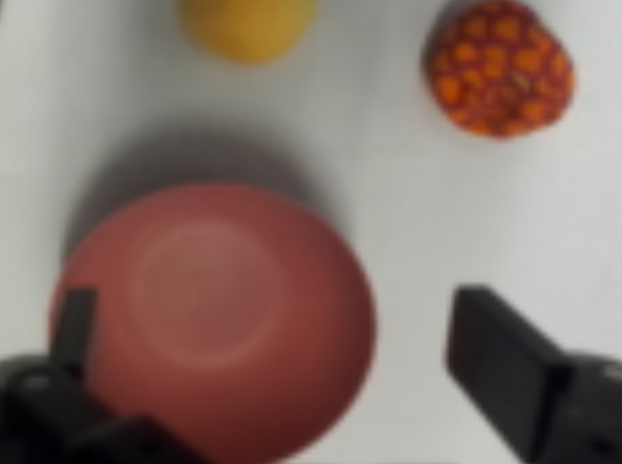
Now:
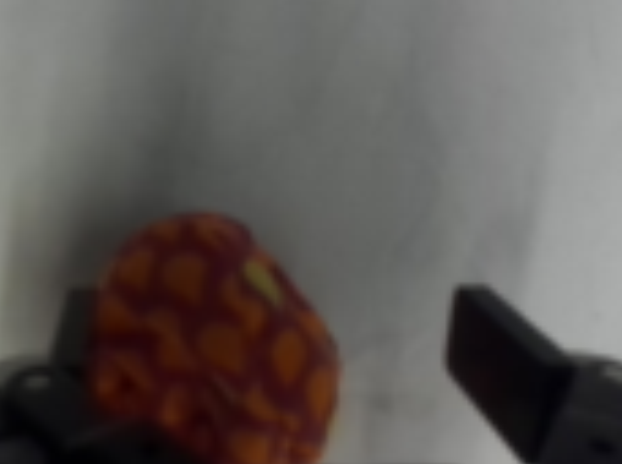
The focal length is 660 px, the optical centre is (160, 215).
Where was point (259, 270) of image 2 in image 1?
[539, 23]
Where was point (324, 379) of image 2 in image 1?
[567, 74]
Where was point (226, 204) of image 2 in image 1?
out of view
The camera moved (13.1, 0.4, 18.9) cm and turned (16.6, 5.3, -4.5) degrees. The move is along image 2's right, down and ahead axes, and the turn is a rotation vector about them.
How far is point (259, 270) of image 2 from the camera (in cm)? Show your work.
In image 1: (539, 23)
Lens distortion: small
Corrected for the turn = (539, 23) rotated by (-16.6, -5.3, 4.5) degrees = (456, 249)
Disparity in x = 456 − 259 = 197 px
Pixels from centre = 456 − 160 = 296 px
Depth = (focal length × move right − pixels from centre × move ahead) ÷ disparity = (660 × 13.1 − 296 × 18.9) ÷ 197 = (8646 − 5594.4) ÷ 197 = 3051.6 ÷ 197 = 15.5 cm
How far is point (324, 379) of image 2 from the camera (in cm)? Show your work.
In image 1: (567, 74)
Lens distortion: small
Corrected for the turn = (567, 74) rotated by (-16.6, -5.3, 4.5) degrees = (484, 298)
Disparity in x = 484 − 324 = 160 px
Pixels from centre = 484 − 160 = 324 px
Depth = (focal length × move right − pixels from centre × move ahead) ÷ disparity = (660 × 13.1 − 324 × 18.9) ÷ 160 = (8646 − 6123.6) ÷ 160 = 2522.4 ÷ 160 = 15.8 cm
